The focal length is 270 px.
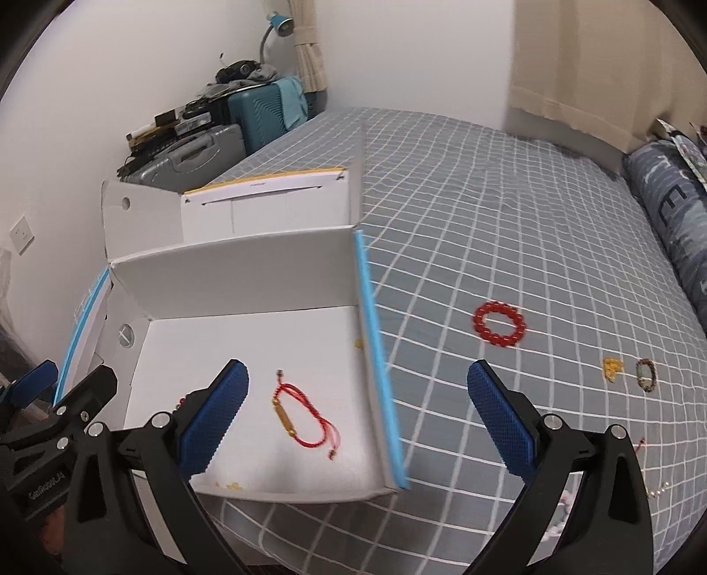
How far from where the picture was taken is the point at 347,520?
17.8 centimetres

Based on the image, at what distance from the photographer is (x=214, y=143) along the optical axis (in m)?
0.735

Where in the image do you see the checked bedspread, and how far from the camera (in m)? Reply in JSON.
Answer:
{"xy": [508, 221], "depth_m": 0.519}

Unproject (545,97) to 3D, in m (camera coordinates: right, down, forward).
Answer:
(0.676, -0.699, 0.642)

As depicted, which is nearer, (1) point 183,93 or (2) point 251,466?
(2) point 251,466

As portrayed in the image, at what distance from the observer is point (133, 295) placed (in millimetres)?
287

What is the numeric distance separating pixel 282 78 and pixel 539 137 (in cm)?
112.7

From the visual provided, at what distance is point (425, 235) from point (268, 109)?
876mm

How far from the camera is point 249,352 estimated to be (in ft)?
0.992

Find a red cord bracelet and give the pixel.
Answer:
[305, 414]

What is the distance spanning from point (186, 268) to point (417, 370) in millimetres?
292

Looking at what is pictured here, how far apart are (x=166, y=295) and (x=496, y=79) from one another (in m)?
1.246

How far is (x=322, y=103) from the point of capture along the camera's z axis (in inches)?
44.75

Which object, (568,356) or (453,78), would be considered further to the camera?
(453,78)

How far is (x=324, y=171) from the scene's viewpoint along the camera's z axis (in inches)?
18.46

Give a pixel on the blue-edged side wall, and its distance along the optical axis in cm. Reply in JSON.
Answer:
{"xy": [376, 354], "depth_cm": 17.6}

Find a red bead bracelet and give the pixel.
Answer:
(500, 331)

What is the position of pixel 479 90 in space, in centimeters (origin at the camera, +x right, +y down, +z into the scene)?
(48.0, -80.5, 81.7)

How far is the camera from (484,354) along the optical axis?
29.5cm

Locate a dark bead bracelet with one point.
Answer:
(646, 375)

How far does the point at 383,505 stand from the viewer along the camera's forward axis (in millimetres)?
188

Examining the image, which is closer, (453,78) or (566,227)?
(566,227)
